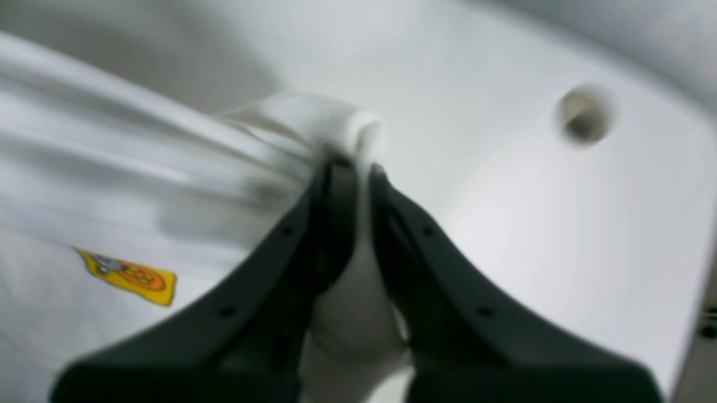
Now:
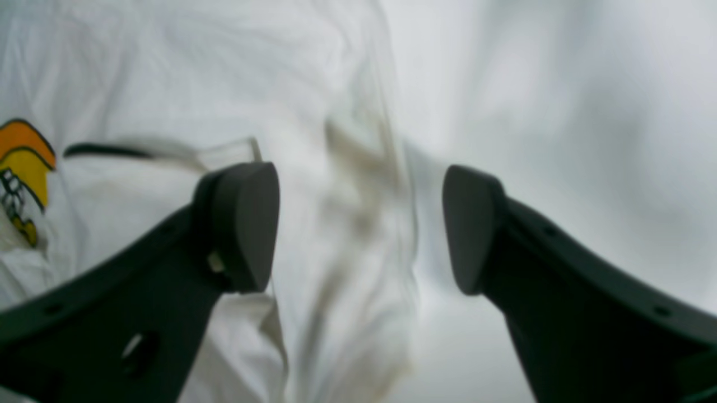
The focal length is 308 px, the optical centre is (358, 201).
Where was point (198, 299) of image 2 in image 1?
on the gripper
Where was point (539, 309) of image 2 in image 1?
on the gripper
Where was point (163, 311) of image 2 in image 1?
on the gripper
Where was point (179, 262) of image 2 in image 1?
on the gripper
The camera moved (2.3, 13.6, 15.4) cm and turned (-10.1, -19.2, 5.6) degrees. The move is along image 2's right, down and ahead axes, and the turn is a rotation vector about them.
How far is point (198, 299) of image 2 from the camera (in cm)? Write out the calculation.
Match in image 1: it moves with the camera, so can't triangulate
Depth by eye ≈ 7.7 cm
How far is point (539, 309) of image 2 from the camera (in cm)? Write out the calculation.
Match in image 1: it moves with the camera, so can't triangulate
Depth by eye ≈ 6.6 cm
